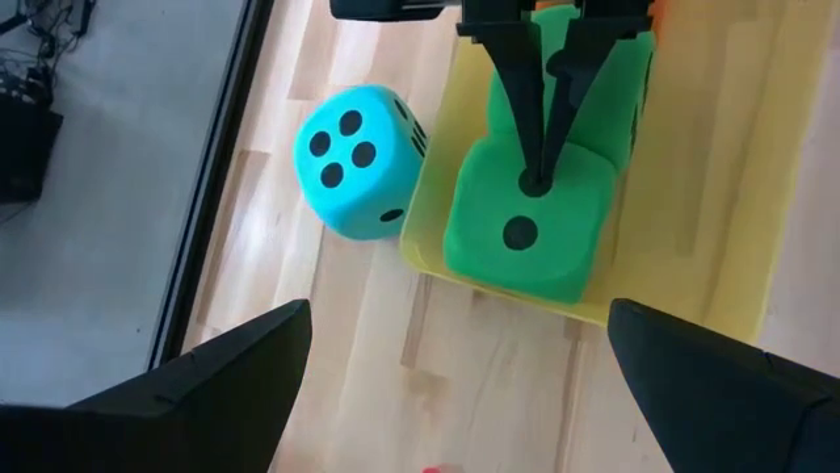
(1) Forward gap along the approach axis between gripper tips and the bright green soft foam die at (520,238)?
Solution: Roughly 0.103 m
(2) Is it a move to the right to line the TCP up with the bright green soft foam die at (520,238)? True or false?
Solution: True
